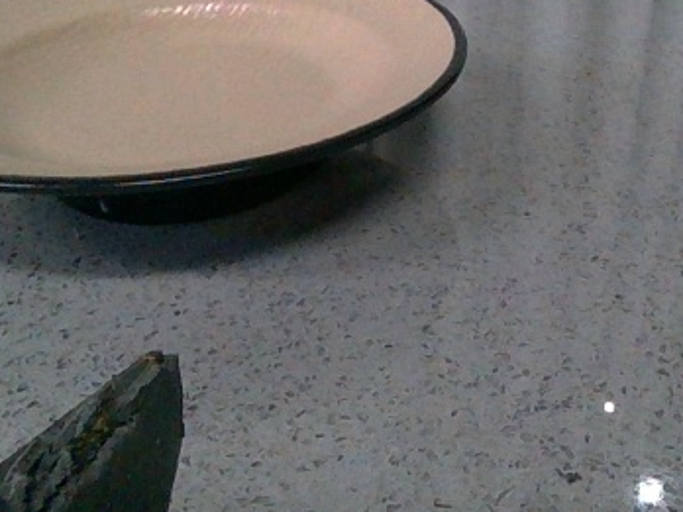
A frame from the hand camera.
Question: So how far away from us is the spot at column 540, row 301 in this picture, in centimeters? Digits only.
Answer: 24.1

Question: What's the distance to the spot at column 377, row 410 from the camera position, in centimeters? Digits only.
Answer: 20.7

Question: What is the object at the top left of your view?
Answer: A beige plate with a black rim

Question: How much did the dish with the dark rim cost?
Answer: I can't tell its price from the photo.

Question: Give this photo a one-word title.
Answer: Tableware

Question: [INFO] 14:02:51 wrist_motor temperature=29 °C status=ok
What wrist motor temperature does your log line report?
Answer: The log line reports a wrist motor temperature of 29 °C.

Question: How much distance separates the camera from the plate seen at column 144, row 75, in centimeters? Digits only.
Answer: 35.5

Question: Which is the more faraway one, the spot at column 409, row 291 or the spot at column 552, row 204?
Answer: spot at column 552, row 204

